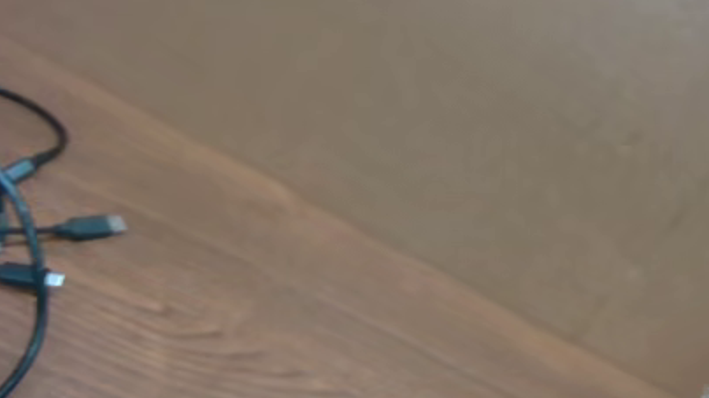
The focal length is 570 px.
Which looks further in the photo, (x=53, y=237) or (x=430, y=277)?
(x=430, y=277)

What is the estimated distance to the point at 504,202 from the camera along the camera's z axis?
0.593m

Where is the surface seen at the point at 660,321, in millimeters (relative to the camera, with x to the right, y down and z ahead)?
(356, 142, 614)

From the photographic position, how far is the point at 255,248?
0.493 metres

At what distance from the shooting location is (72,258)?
0.383 metres

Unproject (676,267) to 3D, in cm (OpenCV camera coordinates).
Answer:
(35.8, 7.5, 58.9)

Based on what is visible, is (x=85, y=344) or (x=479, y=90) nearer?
(x=85, y=344)

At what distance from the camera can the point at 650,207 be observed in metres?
0.573

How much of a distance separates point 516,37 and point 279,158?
0.267 m

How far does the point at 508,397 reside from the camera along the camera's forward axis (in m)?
0.471

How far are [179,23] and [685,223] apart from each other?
0.553 m

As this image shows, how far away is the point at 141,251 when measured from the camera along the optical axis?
1.378 ft

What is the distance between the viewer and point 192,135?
2.012ft

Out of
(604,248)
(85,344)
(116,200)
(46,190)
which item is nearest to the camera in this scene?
(85,344)

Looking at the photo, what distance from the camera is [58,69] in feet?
1.962

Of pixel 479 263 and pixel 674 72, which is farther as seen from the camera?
pixel 479 263

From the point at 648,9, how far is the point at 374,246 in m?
0.350

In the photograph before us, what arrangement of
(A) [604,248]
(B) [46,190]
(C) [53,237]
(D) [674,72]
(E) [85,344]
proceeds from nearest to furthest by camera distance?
(E) [85,344]
(C) [53,237]
(B) [46,190]
(D) [674,72]
(A) [604,248]

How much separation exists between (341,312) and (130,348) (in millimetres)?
173

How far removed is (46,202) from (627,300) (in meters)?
0.564

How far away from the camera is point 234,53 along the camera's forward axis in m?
0.582

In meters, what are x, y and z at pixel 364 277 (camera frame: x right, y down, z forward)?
(0.010, 0.074, 0.533)

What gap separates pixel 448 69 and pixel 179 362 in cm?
36.2
